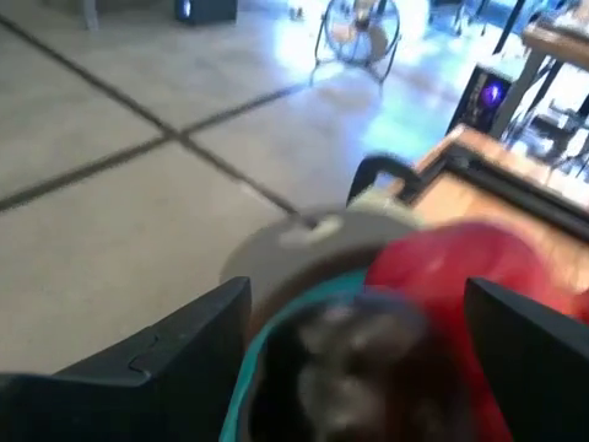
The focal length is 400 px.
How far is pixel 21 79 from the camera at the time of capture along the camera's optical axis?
2475 millimetres

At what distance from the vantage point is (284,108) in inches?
104.23

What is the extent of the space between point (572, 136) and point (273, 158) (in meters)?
1.699

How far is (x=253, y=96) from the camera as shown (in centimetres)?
272.0

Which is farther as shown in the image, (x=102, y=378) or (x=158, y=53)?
(x=158, y=53)

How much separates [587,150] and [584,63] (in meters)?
0.846

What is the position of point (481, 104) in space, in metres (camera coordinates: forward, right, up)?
(2.299, 1.126, 0.698)

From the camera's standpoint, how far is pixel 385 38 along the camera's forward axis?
3107 millimetres

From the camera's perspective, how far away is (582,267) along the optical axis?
0.521 metres

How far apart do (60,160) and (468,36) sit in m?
4.331

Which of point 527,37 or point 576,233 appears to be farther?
point 527,37

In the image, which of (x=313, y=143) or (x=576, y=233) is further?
(x=313, y=143)

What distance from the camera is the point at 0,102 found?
7.423 feet

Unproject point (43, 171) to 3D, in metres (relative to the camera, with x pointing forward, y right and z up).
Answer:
(1.893, -1.131, 0.224)

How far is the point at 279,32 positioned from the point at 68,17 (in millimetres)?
1699

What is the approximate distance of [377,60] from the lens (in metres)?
3.191

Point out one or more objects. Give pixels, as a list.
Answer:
- red apple [473,265]
- dark fruit [356,356]

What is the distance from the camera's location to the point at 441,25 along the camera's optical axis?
4277 millimetres
